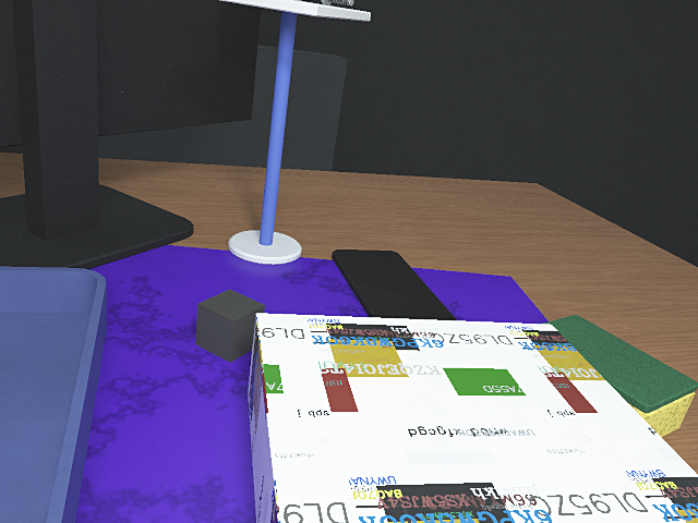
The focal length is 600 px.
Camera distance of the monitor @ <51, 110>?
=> 0.479 meters
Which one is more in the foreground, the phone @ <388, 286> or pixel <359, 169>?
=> the phone @ <388, 286>
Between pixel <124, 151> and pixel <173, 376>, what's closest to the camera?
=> pixel <173, 376>
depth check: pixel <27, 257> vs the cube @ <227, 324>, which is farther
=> pixel <27, 257>
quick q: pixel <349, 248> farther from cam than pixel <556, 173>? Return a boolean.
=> false
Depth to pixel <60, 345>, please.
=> 0.388 meters
